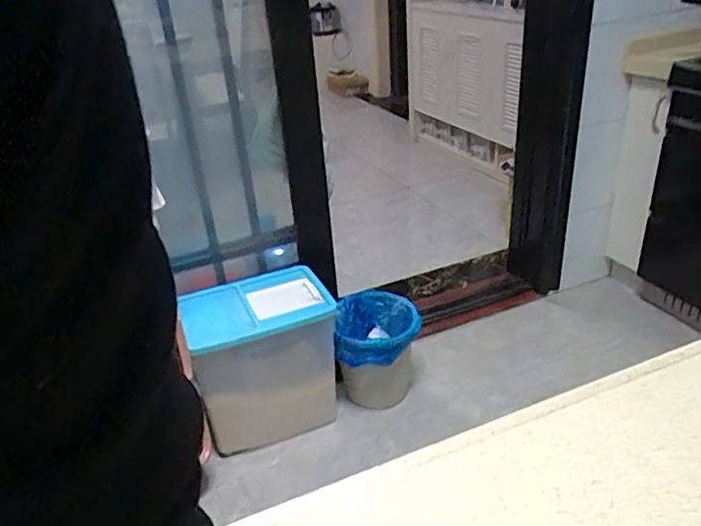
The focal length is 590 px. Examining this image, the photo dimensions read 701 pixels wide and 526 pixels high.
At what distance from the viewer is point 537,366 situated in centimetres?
186.6

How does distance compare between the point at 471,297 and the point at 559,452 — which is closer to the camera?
the point at 559,452

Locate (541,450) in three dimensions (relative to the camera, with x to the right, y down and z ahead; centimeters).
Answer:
(16.4, 16.2, 51.6)

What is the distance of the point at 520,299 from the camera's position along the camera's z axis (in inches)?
84.45

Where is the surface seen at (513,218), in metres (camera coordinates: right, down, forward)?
(0.690, -0.190, 2.542)

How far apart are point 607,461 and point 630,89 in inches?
64.38

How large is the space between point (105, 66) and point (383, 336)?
60.16 inches

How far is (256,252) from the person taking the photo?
5.866 feet

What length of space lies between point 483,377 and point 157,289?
1.70m

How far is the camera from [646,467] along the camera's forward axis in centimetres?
49.5

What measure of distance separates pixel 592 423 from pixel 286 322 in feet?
3.44

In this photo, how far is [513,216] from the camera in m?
2.52

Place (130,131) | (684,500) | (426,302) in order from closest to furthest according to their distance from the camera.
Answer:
(130,131) → (684,500) → (426,302)

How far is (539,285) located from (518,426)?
1912mm

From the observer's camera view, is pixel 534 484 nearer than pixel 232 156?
Yes

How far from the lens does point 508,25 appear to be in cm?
234.6

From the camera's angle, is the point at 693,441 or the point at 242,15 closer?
the point at 693,441

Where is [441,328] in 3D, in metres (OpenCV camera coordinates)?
(0.313, 0.225, 2.051)

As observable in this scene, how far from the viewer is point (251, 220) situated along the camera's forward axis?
1749 millimetres

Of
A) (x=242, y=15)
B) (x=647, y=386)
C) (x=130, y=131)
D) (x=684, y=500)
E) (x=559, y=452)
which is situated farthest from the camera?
(x=242, y=15)

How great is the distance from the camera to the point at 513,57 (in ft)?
8.06

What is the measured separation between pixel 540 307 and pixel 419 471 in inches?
67.38

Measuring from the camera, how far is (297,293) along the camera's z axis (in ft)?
5.18
